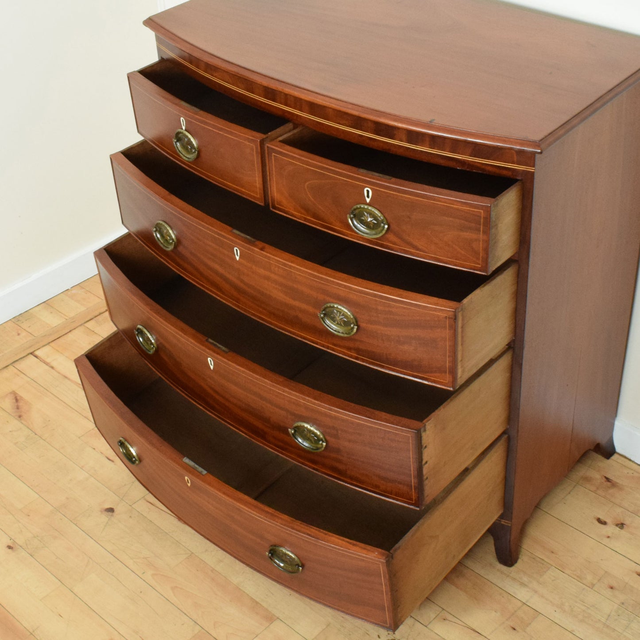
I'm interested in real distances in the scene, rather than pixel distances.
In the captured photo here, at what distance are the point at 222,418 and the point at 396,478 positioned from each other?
1.02ft

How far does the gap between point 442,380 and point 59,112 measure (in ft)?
4.16

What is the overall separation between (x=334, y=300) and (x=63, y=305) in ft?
3.87

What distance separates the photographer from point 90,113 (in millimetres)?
2004

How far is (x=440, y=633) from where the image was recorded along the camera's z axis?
133 centimetres

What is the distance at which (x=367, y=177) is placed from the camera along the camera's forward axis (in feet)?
3.30

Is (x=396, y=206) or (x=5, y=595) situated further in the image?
(x=5, y=595)

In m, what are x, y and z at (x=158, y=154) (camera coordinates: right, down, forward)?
(-0.26, -0.27, 1.43)

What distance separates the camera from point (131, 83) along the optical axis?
131cm

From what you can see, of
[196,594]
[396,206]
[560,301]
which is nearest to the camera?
[396,206]

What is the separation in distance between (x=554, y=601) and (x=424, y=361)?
553 mm

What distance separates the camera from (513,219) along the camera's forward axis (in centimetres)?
101

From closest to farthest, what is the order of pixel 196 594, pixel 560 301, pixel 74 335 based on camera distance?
1. pixel 560 301
2. pixel 196 594
3. pixel 74 335

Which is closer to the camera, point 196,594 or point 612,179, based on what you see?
point 612,179

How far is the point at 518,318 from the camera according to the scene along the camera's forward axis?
1117 millimetres

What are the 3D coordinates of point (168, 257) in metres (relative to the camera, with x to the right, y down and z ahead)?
(-0.23, -0.09, 1.34)

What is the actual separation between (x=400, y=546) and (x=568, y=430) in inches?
16.6

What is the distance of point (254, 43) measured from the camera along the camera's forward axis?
4.03 feet

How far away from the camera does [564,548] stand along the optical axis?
1.45 m

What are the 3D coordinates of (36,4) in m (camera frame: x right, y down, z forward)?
(-0.59, -0.65, 1.82)

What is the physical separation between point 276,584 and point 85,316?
88 centimetres

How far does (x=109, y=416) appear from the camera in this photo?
56.1 inches

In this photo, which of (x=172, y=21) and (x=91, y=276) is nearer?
(x=172, y=21)
